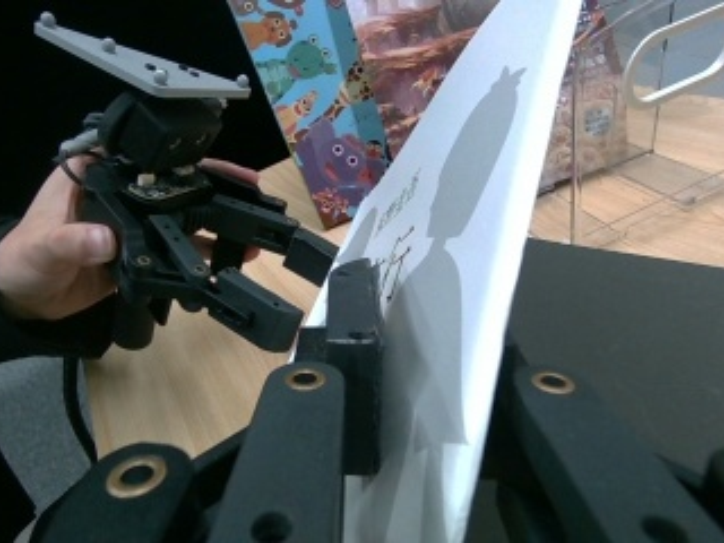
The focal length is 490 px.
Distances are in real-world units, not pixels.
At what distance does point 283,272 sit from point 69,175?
19.3cm

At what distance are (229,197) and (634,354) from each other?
21.1cm

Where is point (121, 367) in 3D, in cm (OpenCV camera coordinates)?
(-17.5, 7.0, 35.2)

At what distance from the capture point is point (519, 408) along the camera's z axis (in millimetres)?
70

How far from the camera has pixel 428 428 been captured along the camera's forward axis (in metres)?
0.077

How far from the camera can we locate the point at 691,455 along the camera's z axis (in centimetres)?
17.0

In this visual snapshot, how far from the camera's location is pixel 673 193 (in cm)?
36.6

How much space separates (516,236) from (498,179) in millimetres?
12

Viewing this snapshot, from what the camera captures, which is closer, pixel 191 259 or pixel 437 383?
pixel 437 383

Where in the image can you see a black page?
(634, 329)

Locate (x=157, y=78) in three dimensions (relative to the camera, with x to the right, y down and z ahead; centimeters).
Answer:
(-8.5, -8.0, 20.1)

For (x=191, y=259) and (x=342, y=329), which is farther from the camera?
(x=191, y=259)

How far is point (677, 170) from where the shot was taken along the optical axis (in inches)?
15.23

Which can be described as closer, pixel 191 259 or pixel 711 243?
pixel 191 259

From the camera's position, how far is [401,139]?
38.8 cm

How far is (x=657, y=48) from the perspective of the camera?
0.909 feet

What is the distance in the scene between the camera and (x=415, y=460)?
7.6 cm

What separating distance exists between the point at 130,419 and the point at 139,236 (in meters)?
0.158
